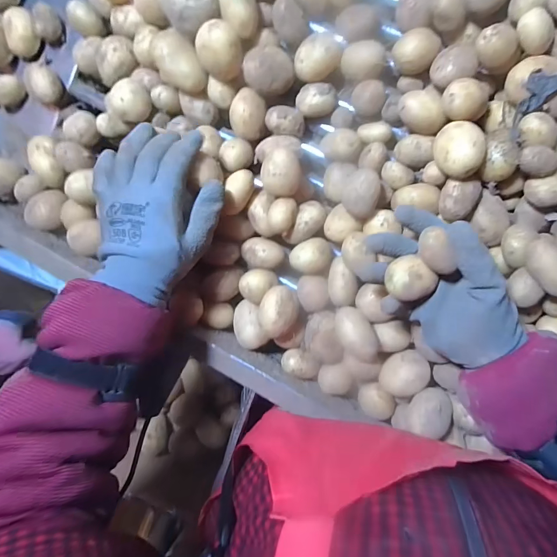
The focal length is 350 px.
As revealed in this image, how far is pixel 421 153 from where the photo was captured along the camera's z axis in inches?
13.64

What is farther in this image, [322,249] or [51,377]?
[322,249]

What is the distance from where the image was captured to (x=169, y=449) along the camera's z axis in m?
0.61

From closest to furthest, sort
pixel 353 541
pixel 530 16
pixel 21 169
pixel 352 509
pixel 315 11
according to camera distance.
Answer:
pixel 353 541 < pixel 352 509 < pixel 530 16 < pixel 315 11 < pixel 21 169

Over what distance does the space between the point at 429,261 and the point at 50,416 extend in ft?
1.05

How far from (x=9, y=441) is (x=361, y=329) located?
0.970 feet

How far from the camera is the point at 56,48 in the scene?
476 mm

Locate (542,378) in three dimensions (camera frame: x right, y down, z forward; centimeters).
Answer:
(21.0, 7.9, 26.0)

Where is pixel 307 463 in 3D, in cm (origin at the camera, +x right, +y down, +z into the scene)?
(2.2, 12.7, 24.9)

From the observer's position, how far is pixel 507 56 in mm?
294

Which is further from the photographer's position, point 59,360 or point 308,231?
point 308,231

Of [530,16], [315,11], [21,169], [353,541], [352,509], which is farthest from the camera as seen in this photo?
[21,169]

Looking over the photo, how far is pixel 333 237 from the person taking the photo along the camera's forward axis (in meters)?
0.38

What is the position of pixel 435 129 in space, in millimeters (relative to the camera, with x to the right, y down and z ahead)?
(158, -149, 331)

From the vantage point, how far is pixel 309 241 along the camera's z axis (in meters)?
0.39

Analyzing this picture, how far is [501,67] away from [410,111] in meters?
0.09

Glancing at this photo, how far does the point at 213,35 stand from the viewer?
34.2cm

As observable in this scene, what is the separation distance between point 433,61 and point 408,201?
0.469 feet

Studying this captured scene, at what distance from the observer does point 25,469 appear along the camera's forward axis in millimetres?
279

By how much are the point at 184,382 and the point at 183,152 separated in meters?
0.41

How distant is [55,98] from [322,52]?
0.34 meters

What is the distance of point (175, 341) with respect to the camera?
1.210 ft

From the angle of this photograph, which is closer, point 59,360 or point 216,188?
point 59,360
